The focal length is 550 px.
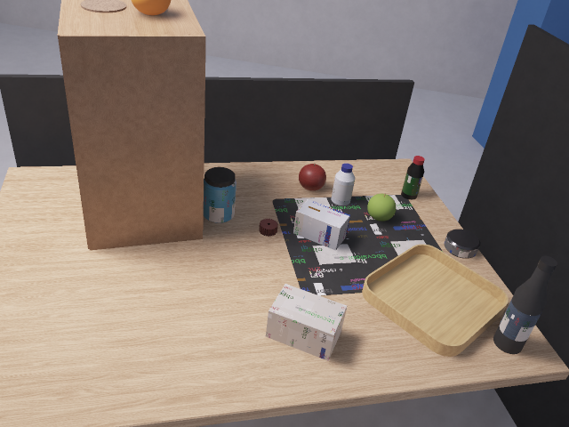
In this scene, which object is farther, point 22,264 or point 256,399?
point 22,264

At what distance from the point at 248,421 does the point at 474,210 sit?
1.033 m

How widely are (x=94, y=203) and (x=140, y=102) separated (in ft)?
0.849

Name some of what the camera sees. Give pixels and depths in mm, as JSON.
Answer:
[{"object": "can", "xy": [461, 243], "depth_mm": 1376}, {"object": "bottle", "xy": [524, 309], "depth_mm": 1069}]

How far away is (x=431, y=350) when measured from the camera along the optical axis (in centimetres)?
112.4

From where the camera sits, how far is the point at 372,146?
6.125ft

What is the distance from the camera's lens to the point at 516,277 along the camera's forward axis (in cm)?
169.9

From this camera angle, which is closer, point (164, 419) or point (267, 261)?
point (164, 419)

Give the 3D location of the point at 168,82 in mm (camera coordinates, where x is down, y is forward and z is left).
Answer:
(-260, 1083, 230)

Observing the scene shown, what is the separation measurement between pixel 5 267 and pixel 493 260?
1.440m

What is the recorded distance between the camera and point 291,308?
1.077 m

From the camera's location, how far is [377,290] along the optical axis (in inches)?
49.18

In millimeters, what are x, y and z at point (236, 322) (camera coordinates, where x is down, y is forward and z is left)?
(226, 1134, 101)

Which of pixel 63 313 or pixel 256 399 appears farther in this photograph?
pixel 63 313

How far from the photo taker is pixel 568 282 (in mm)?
1480

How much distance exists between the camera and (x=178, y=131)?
3.778 ft

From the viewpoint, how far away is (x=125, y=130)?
1118mm

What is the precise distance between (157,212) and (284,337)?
1.374 ft
